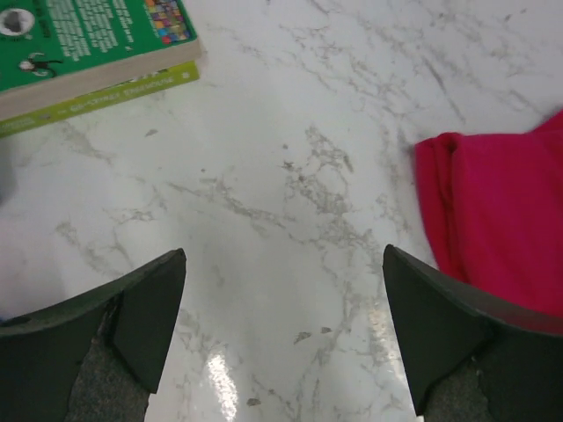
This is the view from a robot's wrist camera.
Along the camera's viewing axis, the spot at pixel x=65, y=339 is 6.9 cm out.
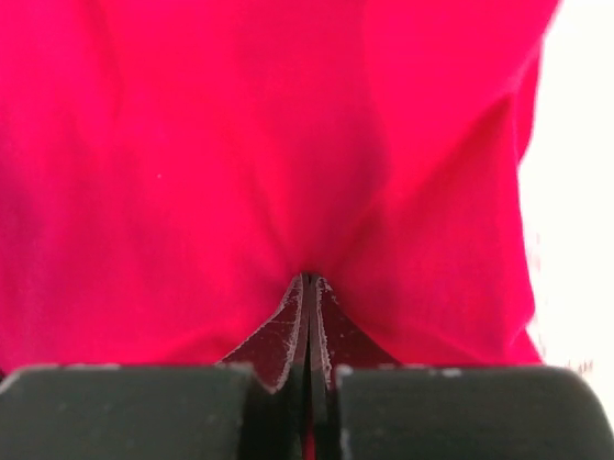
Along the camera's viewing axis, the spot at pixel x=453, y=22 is 12.4 cm out.
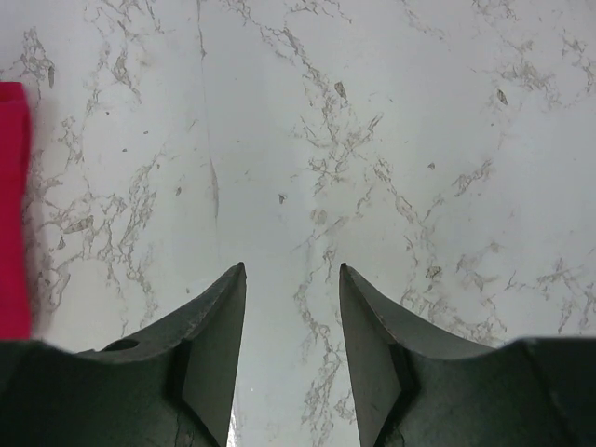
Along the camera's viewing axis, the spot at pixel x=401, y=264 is 27.5 cm out.
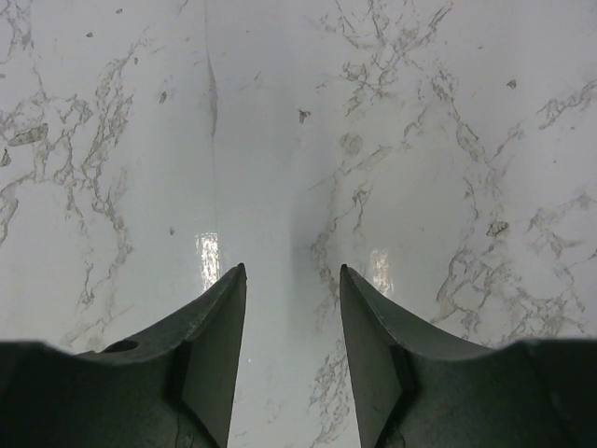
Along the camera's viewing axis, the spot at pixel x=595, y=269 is 20.2 cm out.
